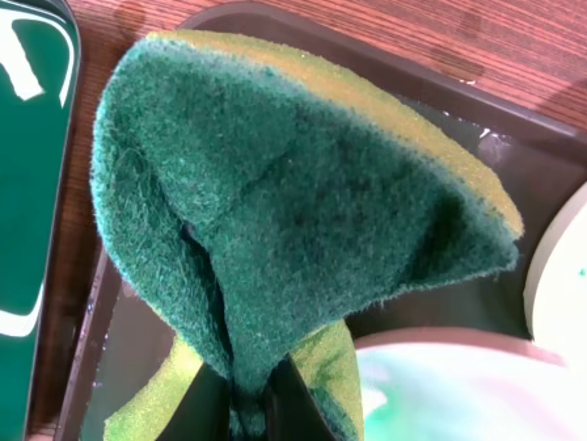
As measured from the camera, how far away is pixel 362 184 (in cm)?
7.0

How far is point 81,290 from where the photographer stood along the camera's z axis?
21.9 cm

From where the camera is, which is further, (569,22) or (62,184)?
(569,22)

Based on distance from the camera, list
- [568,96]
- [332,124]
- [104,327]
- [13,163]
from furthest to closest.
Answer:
[568,96] > [104,327] > [13,163] > [332,124]

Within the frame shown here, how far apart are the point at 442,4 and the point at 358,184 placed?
0.194 m

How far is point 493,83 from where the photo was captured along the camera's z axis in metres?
0.239

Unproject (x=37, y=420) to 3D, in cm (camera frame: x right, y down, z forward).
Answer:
(-15.1, 11.8, 23.5)

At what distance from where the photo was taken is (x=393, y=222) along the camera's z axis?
0.235 feet

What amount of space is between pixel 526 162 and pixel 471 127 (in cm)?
4.2

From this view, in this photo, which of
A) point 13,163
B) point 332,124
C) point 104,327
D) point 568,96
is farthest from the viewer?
point 568,96

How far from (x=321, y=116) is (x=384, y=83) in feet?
0.551

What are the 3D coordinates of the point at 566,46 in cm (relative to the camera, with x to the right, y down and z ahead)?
(14.7, -9.4, 24.2)

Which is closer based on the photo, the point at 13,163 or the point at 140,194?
the point at 140,194

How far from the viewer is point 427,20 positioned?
221 mm

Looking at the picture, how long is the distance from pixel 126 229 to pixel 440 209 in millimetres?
52

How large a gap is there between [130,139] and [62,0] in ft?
0.530

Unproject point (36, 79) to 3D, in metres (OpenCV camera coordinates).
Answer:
(-0.119, -0.065, 0.184)

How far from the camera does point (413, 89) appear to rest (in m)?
0.223

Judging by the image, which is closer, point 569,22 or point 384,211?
point 384,211

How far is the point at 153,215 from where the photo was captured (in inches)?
2.83

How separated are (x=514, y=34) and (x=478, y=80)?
29 millimetres

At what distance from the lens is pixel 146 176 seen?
0.230ft

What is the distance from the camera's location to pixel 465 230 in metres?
0.068
